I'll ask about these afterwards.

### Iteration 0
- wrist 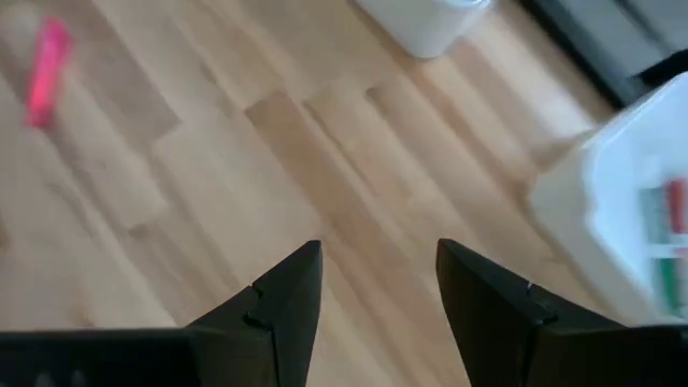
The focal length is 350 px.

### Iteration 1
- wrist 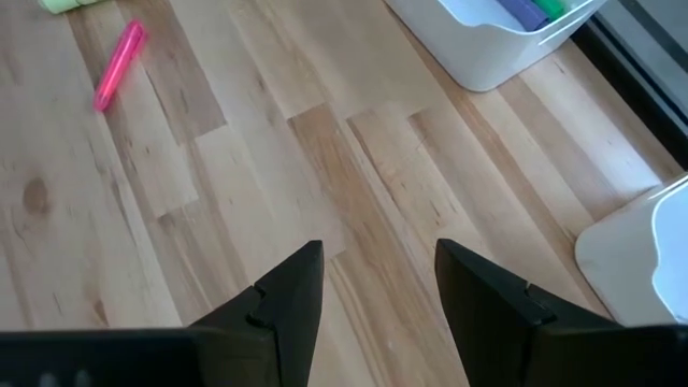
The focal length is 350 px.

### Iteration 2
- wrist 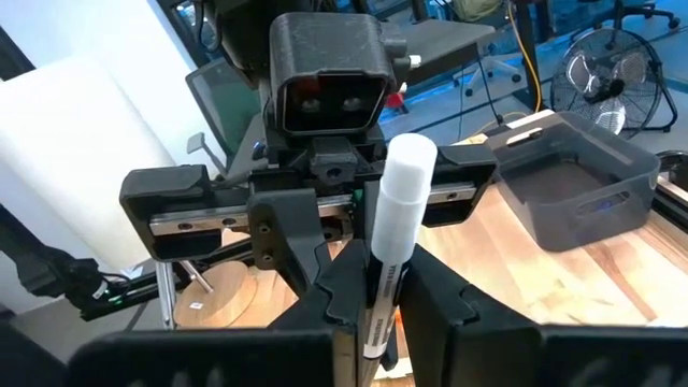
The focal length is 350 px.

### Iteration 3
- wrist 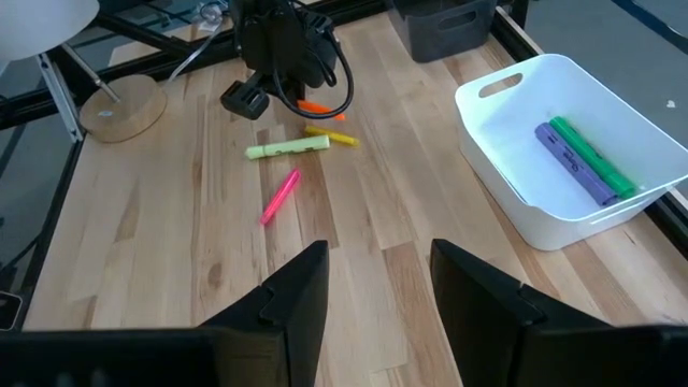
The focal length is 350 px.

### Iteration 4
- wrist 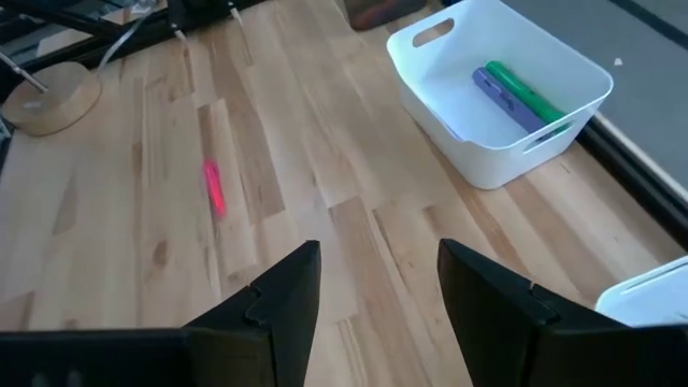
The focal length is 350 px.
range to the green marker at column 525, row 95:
38.0 centimetres
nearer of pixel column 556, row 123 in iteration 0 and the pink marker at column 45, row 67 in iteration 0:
the pink marker at column 45, row 67 in iteration 0
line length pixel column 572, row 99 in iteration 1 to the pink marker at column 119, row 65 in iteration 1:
39.4 centimetres
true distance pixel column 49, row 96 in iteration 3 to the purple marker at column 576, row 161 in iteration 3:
90.9 centimetres
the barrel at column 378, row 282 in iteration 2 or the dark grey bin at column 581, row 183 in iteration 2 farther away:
the dark grey bin
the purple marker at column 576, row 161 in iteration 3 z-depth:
38.1 centimetres
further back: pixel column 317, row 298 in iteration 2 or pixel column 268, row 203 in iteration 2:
pixel column 268, row 203 in iteration 2
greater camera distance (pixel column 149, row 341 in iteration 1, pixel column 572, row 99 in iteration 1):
pixel column 572, row 99 in iteration 1
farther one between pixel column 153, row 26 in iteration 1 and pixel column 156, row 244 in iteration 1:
pixel column 153, row 26 in iteration 1
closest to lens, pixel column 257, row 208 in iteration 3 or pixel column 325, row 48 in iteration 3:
pixel column 325, row 48 in iteration 3
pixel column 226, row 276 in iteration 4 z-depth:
36.4 centimetres
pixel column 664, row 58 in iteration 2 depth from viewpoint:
233.1 centimetres
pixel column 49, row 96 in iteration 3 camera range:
67.8 centimetres
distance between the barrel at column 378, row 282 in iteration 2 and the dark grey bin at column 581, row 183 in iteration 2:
52.1 centimetres
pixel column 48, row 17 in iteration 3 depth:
42.9 centimetres
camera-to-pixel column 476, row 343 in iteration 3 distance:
7.5 centimetres
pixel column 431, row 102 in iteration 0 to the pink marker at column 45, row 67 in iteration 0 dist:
31.0 centimetres
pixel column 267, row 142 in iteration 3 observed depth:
52.0 centimetres
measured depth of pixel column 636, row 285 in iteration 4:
22.9 centimetres
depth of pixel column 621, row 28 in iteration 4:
158.0 centimetres
